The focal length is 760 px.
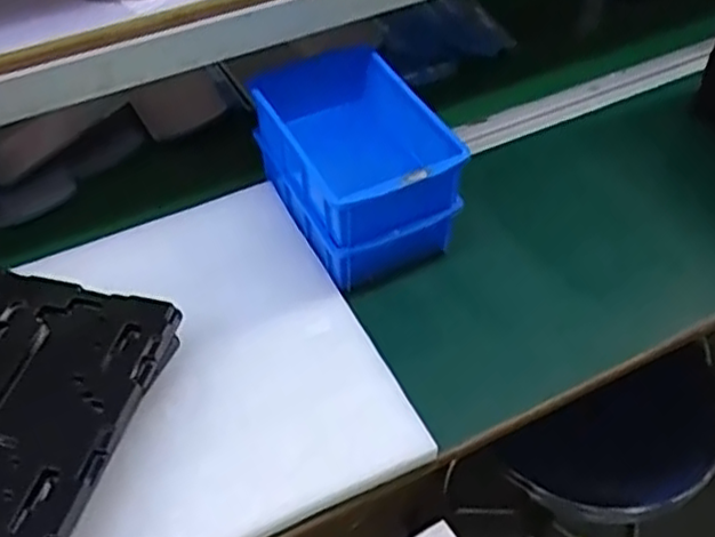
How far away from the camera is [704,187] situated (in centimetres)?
74.9

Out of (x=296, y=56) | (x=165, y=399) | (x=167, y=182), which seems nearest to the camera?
(x=165, y=399)

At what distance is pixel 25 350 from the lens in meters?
0.581

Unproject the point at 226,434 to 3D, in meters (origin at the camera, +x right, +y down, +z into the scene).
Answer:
(-0.102, 0.130, 0.596)

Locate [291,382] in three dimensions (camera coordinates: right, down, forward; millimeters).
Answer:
(-54, 93, 622)

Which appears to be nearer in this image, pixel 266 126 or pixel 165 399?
pixel 165 399

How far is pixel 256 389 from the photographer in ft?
2.035

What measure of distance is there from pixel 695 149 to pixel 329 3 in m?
0.412

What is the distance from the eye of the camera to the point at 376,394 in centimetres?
61.0

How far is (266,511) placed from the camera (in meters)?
0.546

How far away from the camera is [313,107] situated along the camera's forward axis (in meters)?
0.741

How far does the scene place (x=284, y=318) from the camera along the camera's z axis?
25.91 inches

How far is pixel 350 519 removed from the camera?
3.808 ft

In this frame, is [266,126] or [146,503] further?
[266,126]

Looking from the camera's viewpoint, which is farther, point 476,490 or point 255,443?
point 476,490

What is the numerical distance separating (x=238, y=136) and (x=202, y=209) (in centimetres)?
13.3

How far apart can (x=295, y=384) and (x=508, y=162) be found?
354mm

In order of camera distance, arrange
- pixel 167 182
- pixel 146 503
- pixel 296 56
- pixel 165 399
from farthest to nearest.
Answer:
pixel 167 182 → pixel 296 56 → pixel 165 399 → pixel 146 503

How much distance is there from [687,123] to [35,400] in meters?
0.700

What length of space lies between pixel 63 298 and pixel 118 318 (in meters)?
0.051

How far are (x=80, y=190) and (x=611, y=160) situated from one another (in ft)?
1.831

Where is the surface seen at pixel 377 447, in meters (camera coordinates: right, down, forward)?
(0.015, 0.135, 0.575)

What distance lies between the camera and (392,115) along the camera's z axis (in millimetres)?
695
